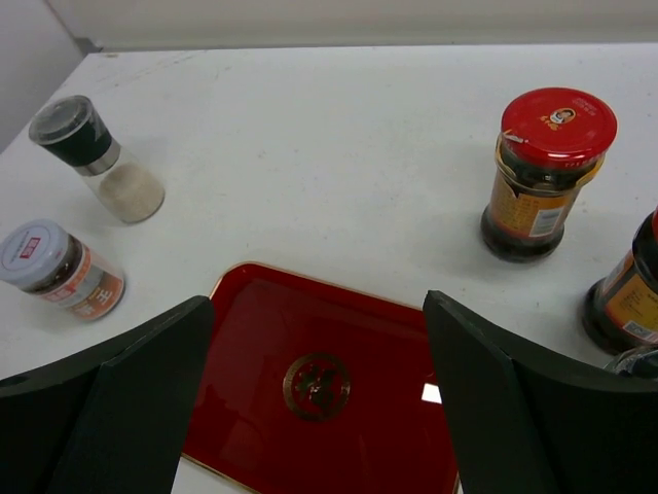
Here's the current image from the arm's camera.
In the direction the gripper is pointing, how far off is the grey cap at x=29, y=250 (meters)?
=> In the gripper's forward direction, the gap from the tips to the grey cap at x=29, y=250 measures 0.138 m.
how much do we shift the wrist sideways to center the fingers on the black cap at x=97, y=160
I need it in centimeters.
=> Laterally, the black cap at x=97, y=160 lies away from the gripper tips by 22.0 cm to the left.
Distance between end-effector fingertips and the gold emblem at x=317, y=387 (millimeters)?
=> Right now, the gold emblem at x=317, y=387 is 200 mm from the gripper tips.
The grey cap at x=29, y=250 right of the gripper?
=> No.
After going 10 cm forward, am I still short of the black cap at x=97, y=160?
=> Yes.
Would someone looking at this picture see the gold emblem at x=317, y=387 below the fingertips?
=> Yes.
